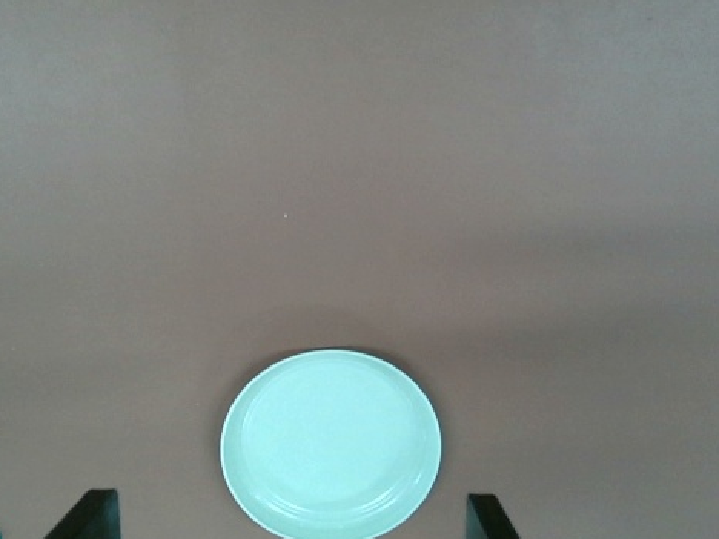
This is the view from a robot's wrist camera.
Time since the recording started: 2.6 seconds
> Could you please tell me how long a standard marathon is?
A standard marathon is about 42.2 kilometres long.
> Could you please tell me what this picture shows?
The picture shows a pale turquoise plate on a plain brownish-grey surface, with two dark gripper fingers at the bottom edge.
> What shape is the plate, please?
The plate is round.
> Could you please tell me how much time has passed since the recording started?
2.6 seconds have passed since the recording started.
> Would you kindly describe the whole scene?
A single light turquoise plate rests on a plain, brownish-grey surface that fills the view. The tips of two dark gripper fingers show at the bottom, one on either side of the plate. The rest of the surface looks mostly empty.
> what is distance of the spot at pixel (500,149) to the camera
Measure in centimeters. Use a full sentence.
The picture puts the spot at pixel (500,149) at a depth of 50.0 centimeters.
